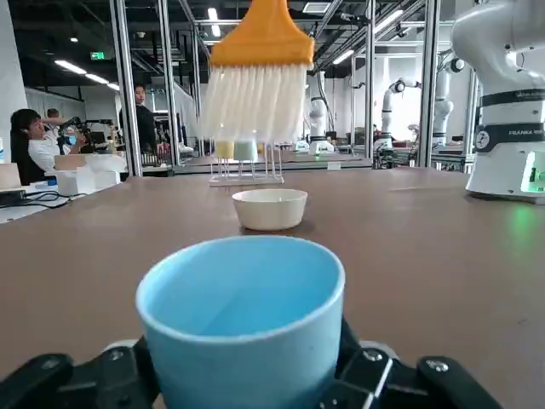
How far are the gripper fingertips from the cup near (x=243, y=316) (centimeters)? 1.0 cm
